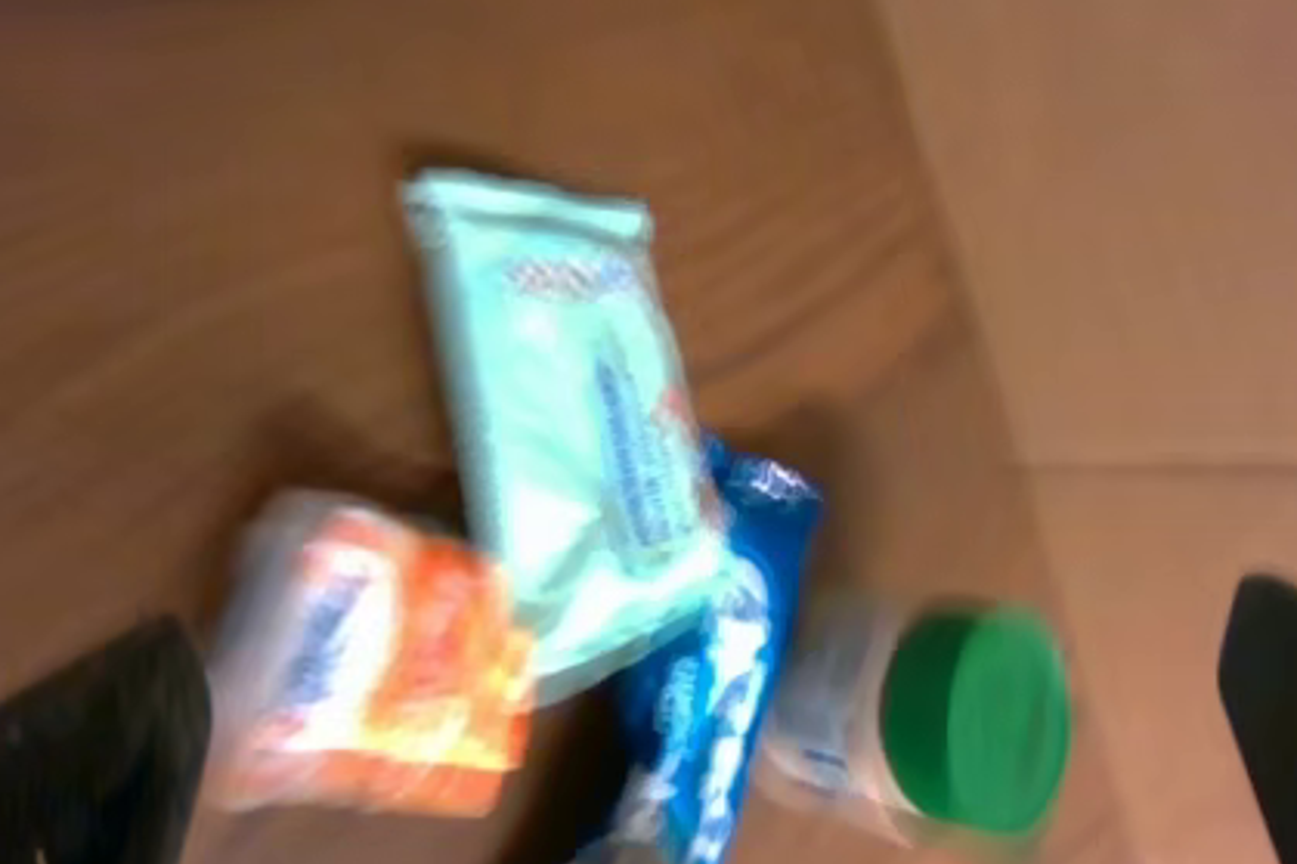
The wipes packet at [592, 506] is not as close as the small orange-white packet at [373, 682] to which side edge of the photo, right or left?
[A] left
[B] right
A
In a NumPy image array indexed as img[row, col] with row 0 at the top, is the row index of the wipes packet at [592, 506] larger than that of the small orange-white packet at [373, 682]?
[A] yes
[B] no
B
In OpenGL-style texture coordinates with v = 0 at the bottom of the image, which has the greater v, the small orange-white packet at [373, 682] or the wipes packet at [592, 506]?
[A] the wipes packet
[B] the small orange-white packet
A
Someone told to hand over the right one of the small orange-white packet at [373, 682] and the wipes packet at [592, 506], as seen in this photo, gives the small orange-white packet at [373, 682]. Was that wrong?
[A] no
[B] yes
B
